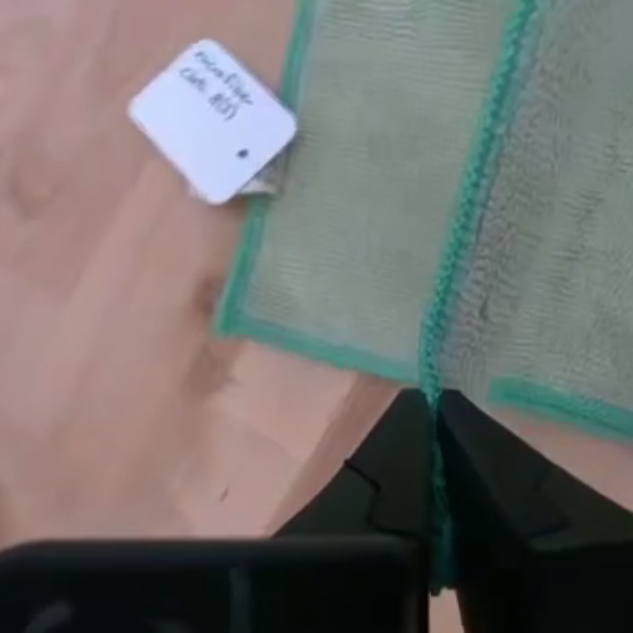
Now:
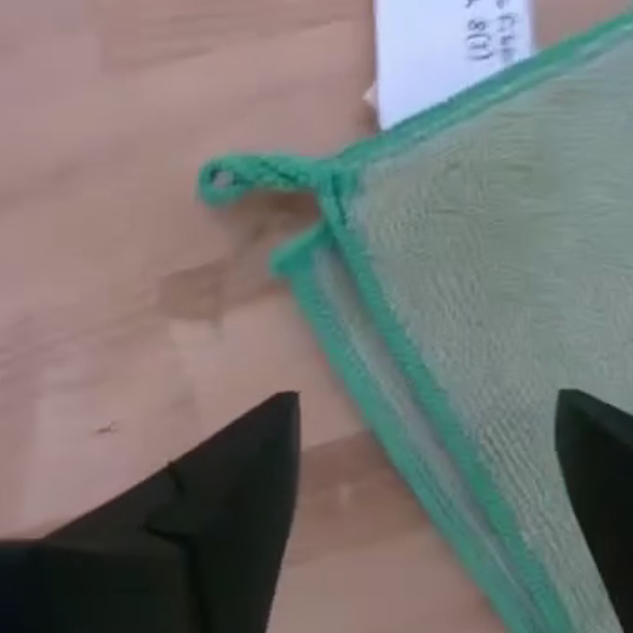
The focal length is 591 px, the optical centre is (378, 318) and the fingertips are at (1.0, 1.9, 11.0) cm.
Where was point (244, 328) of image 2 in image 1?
[249, 370]
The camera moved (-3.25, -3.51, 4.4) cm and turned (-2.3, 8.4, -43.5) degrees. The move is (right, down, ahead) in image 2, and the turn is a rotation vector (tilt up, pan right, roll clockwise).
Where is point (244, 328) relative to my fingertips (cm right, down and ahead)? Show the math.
In image 1: (249, 370)
Lens distortion: small
With the camera's turn undone = (249, 370) rotated by (2.3, -8.4, 43.5) degrees = (171, 210)
Shift in y = 210 − 328 = -118 px
Pixels from centre = 210 − 318 = -108 px
Depth = (focal length × move down − pixels from centre × move ahead) ÷ shift = (591 × (-3.51) − (-108) × 4.4) ÷ (-118) = (-2074.41 − (-475.2)) ÷ (-118) = -1599.21 ÷ (-118) = 13.6 cm
Right of the camera = (x − centre x) × depth ÷ focal length = (244 − 378) × 13.6 ÷ 591 = -3.1 cm
Down from the camera = (y − centre y) × depth ÷ focal length = (328 − 318) × 13.6 ÷ 591 = 0.2 cm
Offset = (right, down, depth) − fingertips = (-3.1, 0.2, 13.6) − (1.0, 1.9, 11.0) = (-4.1, -1.7, 2.6) cm
Would closing now pinch that exact spot? no
